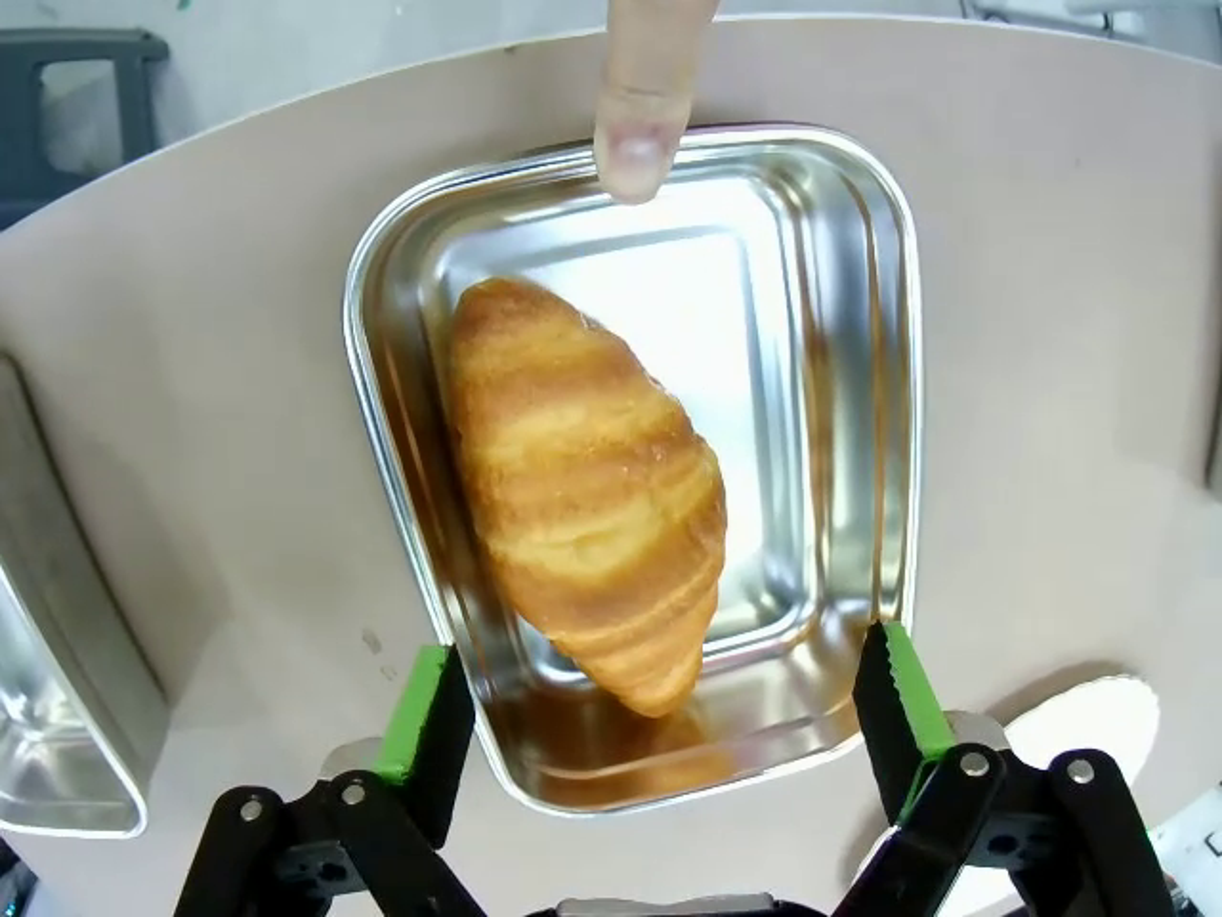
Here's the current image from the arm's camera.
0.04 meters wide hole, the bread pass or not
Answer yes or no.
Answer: No.
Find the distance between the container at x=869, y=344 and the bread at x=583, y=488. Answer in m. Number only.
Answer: 0.081
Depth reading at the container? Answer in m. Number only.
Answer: 0.167
